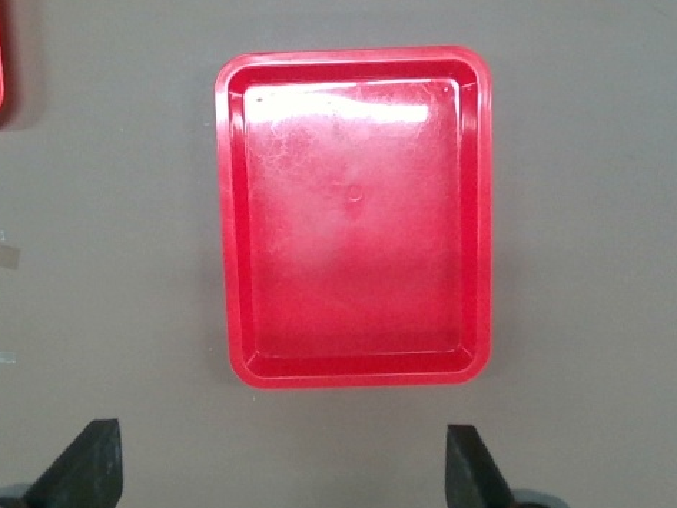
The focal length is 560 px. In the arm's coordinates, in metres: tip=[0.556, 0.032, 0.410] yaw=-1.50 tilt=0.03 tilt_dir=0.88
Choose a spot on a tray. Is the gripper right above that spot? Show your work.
Tray: at (358, 216)
Going straight down, the gripper lands at: (321, 255)
Error right in the picture ≈ 0.039 m
Error up in the picture ≈ 0.039 m
Picture right, in the arm's axes = (cos(yaw), sin(yaw)) = (cos(-1.50), sin(-1.50)) = (0.071, -0.997)
Picture up, in the arm's axes = (-sin(yaw), cos(yaw)) = (0.997, 0.071)
Move = error right × picture right + error up × picture up = 0.039 × (0.071, -0.997) + 0.039 × (0.997, 0.071) = (0.042, -0.036) m
Goal = tip + move = (0.556, 0.032) + (0.042, -0.036) = (0.598, -0.004) m
Length of the move = √(0.042² + (-0.036)²) = 0.055 m
Lined up (within 0.02 m)? 0.055 ≥ 0.02, so no
